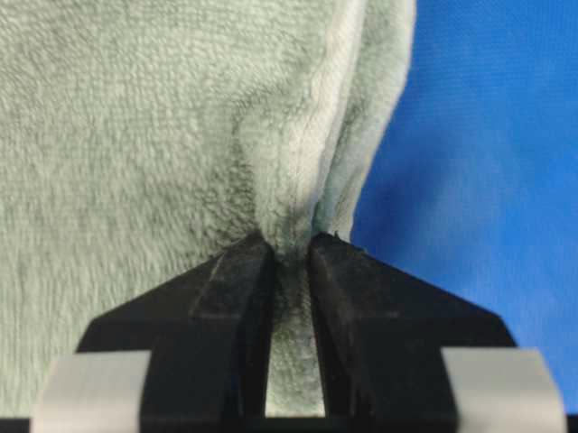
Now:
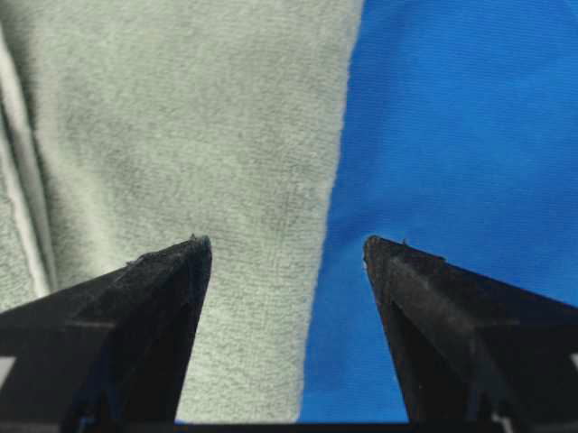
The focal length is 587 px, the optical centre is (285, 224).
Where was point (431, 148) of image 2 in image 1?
out of view
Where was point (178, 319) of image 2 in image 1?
on the gripper
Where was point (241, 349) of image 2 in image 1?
out of view
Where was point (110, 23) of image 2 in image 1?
out of view
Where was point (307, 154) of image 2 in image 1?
out of view
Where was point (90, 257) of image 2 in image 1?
out of view
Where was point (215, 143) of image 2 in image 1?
out of view
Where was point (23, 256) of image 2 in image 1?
out of view
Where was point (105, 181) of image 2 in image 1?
out of view
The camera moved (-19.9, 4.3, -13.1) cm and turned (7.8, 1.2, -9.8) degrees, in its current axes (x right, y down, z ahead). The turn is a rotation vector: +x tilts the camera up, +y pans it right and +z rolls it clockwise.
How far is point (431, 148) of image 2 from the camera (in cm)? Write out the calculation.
In image 1: out of view, so can't triangulate
Estimated depth: about 28.8 cm
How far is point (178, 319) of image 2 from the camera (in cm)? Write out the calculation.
In image 1: it moves with the camera, so can't triangulate
Estimated depth: about 12.9 cm
